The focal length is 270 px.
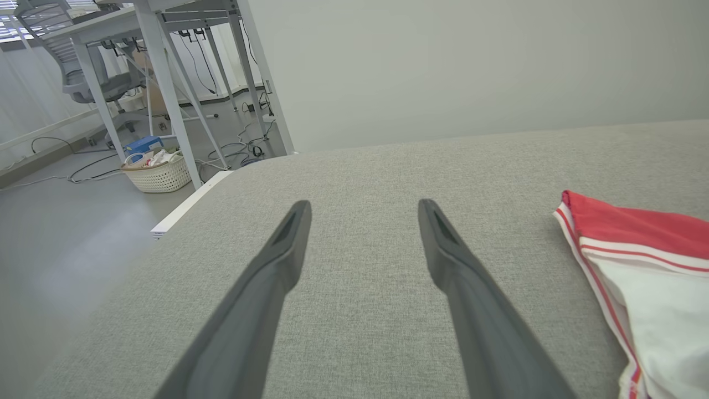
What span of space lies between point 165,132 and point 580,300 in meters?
2.738

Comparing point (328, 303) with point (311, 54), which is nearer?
point (328, 303)

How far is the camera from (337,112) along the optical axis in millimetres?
734

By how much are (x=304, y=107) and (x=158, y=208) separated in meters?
1.082

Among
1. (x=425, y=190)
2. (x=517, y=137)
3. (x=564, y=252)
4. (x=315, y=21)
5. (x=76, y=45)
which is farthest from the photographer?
(x=76, y=45)

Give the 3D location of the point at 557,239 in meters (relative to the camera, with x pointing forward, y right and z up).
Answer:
(0.238, 0.183, -0.045)

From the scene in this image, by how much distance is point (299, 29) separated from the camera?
0.630 meters

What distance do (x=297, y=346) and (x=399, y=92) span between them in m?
0.604

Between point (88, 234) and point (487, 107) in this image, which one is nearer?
point (487, 107)

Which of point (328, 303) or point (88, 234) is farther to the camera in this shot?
point (88, 234)

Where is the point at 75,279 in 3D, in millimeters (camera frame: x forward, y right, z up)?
(1013, -1110, -358)

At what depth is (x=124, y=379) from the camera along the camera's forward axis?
0.690ft

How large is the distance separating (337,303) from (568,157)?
34.4cm

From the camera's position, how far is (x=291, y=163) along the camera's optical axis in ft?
1.610

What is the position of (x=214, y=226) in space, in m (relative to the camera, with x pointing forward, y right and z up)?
(0.363, -0.190, -0.051)

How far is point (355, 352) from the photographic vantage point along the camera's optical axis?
198mm

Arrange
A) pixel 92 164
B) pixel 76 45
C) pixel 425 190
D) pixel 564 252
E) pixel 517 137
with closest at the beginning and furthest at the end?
pixel 564 252
pixel 425 190
pixel 517 137
pixel 76 45
pixel 92 164

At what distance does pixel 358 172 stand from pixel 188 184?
1345 millimetres

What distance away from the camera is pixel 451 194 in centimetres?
31.7

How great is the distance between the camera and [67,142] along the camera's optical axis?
2376 mm

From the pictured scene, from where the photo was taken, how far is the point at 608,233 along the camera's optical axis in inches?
8.16

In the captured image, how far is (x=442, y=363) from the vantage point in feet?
0.596

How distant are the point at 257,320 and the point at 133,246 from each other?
55.45 inches
